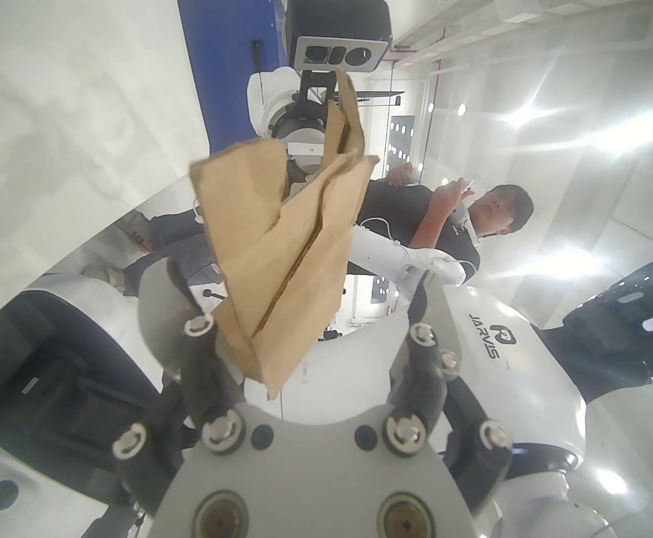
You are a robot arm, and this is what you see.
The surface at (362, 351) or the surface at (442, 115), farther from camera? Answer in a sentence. Depth comparison of the surface at (362, 351) and the surface at (442, 115): the farther is the surface at (442, 115).
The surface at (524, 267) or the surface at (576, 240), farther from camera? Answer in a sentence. Depth comparison of the surface at (524, 267) and the surface at (576, 240): the farther is the surface at (524, 267).
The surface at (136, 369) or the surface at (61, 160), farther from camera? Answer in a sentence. Depth comparison of the surface at (136, 369) and the surface at (61, 160): the farther is the surface at (136, 369).
